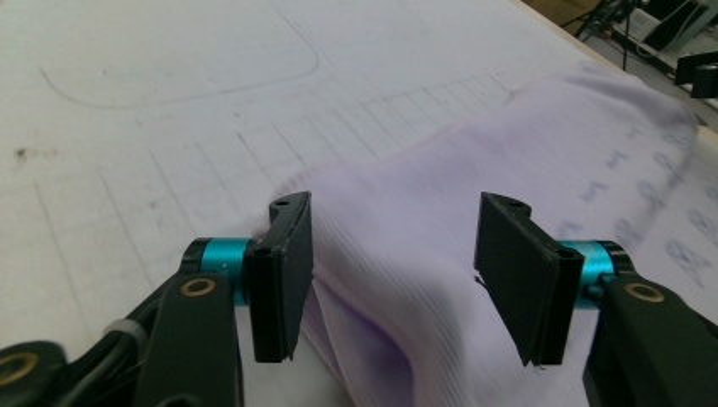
spatial distance the point at (549, 173) to the point at (77, 48) (cm): 27
front-most of the point at (105, 122), the point at (554, 206): point at (105, 122)
3D distance between the point at (500, 229) and the point at (356, 390) (cm): 6
which farther the point at (500, 229) vs the point at (77, 48): point at (77, 48)
depth at the point at (551, 26) (cm): 49
